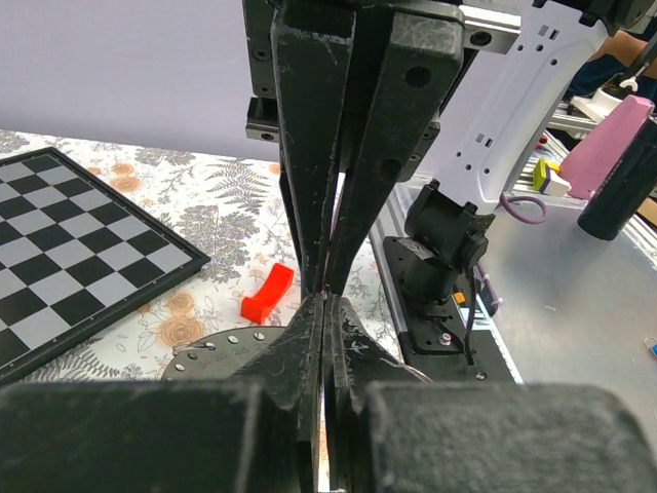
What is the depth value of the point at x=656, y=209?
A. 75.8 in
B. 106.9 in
B.
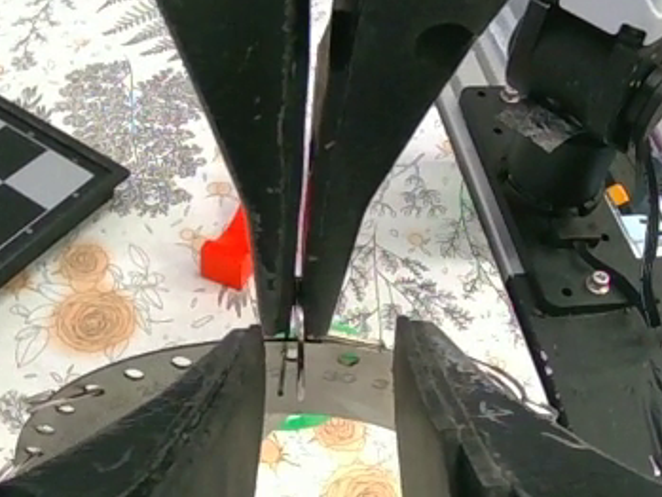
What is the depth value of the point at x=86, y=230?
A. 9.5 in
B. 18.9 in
B.
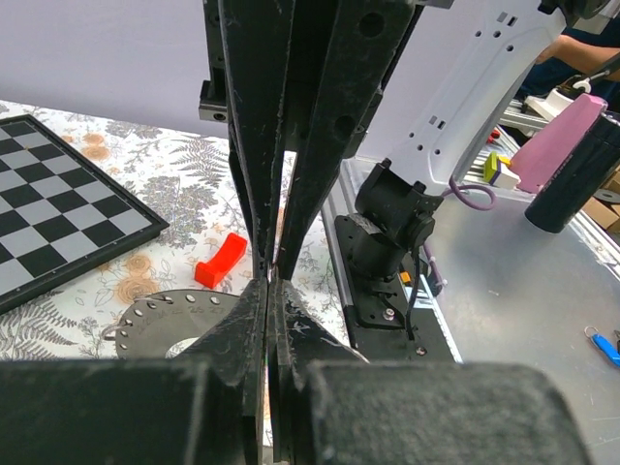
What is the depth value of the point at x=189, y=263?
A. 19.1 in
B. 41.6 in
A.
